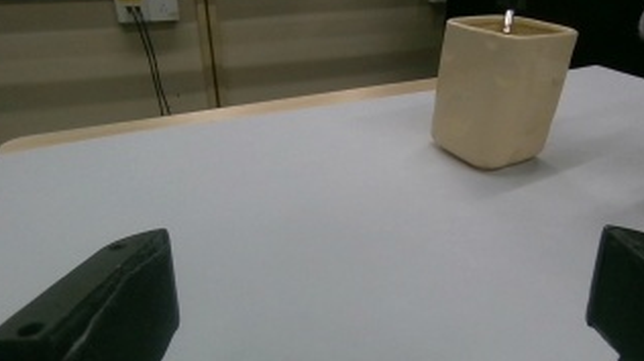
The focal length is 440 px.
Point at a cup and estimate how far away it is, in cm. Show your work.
Pixel: (502, 74)
Opposite edges: (437, 80), (557, 104)
Size in the image = √((557 − 437)² + (104 − 80)²) = 122 px
Actual size ≈ 9.7 cm
Depth = focal length × actual size / size in the image = 440 × 9.7 / 122 = 35.0 cm
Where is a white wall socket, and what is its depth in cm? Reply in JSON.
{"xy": [159, 7], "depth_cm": 127.8}
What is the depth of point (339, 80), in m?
1.751
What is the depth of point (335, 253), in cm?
26.9
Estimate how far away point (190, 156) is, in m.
0.373
